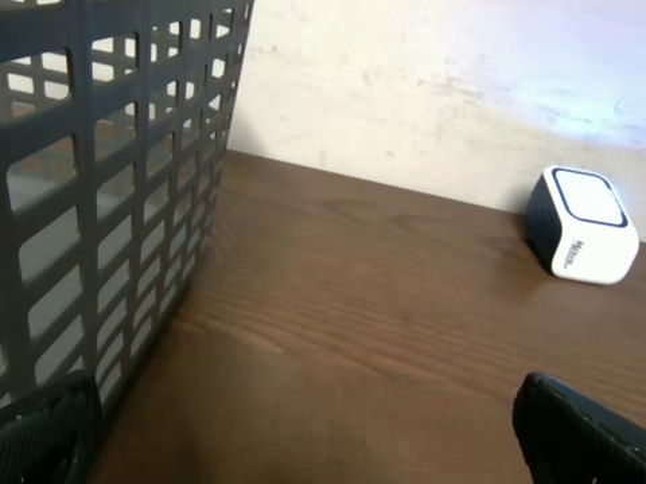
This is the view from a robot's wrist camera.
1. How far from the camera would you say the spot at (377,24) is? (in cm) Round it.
I'd estimate 52 cm.
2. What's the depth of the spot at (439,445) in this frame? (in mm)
286 mm from the camera.
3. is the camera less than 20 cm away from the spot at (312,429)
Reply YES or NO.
NO
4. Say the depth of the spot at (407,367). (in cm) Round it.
Approximately 34 cm.
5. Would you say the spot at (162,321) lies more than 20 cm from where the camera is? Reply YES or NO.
YES
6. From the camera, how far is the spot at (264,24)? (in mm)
I'd estimate 540 mm.
